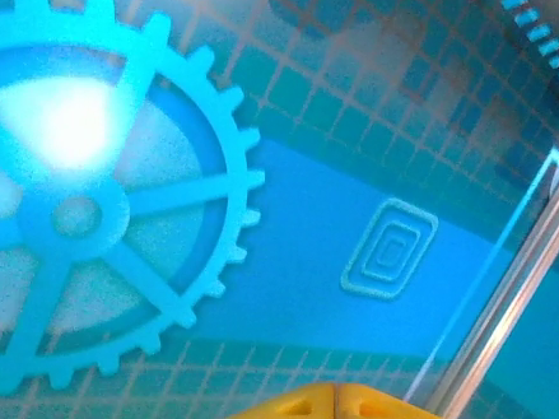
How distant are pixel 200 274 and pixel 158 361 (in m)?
0.088

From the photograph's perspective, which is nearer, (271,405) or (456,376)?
(271,405)

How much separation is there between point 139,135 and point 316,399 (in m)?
0.299

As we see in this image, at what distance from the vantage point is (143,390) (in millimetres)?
443

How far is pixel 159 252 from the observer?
39.6cm

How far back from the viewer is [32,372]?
380 millimetres

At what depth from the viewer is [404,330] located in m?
0.626

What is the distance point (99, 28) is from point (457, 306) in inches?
22.18

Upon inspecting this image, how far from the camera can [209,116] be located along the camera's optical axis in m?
0.371

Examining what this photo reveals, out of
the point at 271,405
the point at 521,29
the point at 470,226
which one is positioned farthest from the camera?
the point at 470,226

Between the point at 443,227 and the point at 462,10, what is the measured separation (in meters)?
0.243

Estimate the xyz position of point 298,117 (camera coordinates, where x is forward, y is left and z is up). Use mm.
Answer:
(410, -16, 75)

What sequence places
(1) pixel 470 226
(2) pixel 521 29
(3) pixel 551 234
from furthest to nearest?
(3) pixel 551 234
(1) pixel 470 226
(2) pixel 521 29

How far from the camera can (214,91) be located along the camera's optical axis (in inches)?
14.34

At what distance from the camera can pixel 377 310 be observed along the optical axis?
0.578 meters

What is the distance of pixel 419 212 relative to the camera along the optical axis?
0.541 metres

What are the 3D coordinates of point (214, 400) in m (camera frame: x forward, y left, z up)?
(0.497, 0.065, -0.192)

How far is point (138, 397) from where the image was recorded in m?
0.443

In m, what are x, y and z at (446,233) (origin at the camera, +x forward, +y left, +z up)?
(0.586, -0.203, -0.029)

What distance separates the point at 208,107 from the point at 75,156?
0.311 ft

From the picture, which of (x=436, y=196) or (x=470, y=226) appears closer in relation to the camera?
(x=436, y=196)

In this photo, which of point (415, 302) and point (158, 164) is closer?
point (158, 164)

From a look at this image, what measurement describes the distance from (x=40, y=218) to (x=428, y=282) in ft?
1.464
